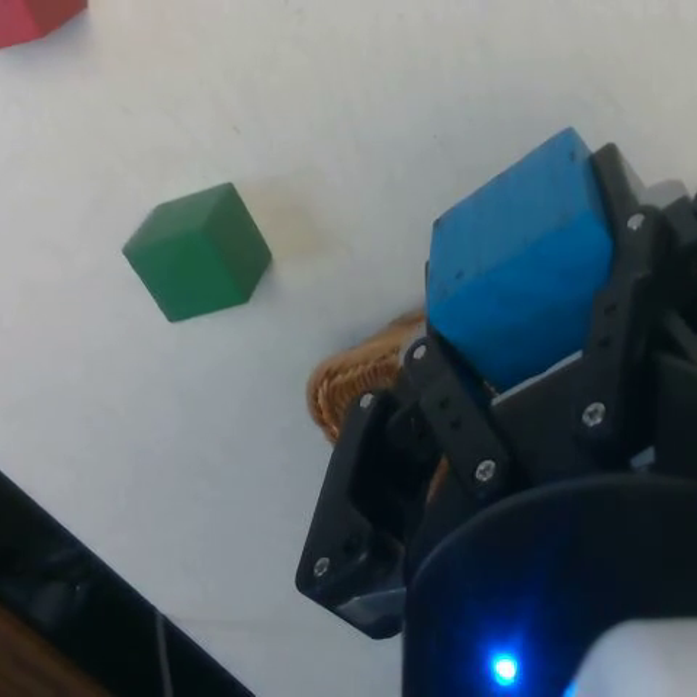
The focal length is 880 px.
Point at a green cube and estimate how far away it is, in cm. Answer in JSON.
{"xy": [199, 251], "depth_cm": 44.7}
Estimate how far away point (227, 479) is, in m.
0.62
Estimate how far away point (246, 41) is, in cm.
42.9
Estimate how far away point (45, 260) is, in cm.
52.8
